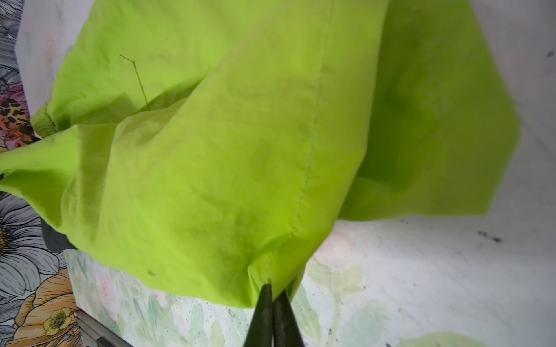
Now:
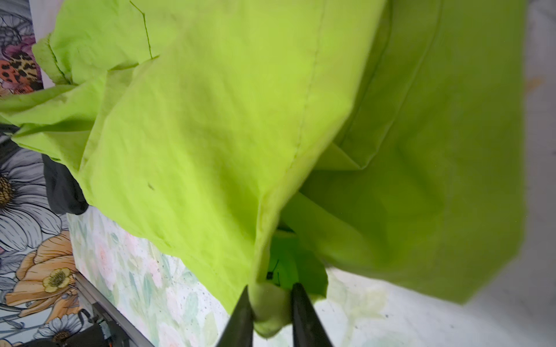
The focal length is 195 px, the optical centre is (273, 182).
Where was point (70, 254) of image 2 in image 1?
[70, 292]
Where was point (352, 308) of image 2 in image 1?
[336, 287]
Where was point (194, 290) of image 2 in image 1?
[198, 302]
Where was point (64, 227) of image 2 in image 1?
[61, 265]
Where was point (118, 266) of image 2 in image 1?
[121, 294]
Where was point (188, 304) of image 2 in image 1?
[193, 317]
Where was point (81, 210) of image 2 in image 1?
hidden
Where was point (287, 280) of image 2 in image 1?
moved
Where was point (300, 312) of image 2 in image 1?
on the gripper
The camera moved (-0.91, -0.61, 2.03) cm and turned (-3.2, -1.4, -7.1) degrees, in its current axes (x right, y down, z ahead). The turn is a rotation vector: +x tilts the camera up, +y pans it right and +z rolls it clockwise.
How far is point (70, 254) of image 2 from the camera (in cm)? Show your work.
In image 1: (70, 292)
Lens distortion: small, but non-square pixels can throw off triangulation
Estimated depth ≈ 59.5 cm
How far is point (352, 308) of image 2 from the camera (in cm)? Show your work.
In image 1: (336, 287)
Lens distortion: small, but non-square pixels can throw off triangulation
Estimated depth ≈ 12.1 cm
